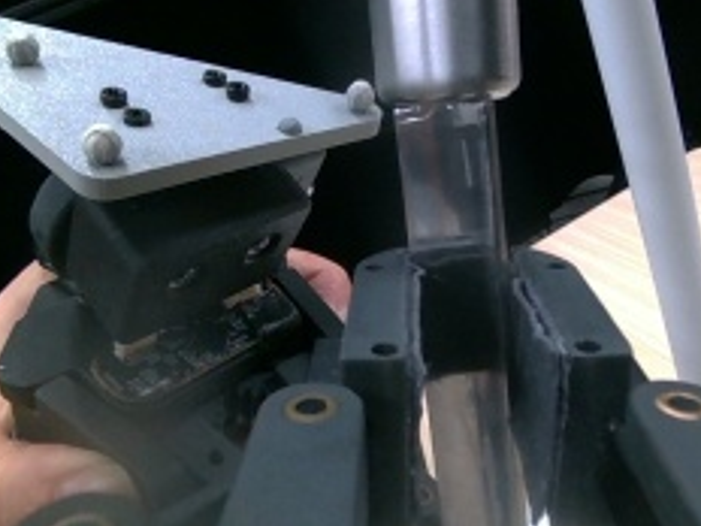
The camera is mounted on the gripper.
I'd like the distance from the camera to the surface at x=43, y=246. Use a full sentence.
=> The picture puts the surface at x=43, y=246 at a depth of 0.135 m.
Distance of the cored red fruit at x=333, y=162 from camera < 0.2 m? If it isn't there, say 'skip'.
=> skip
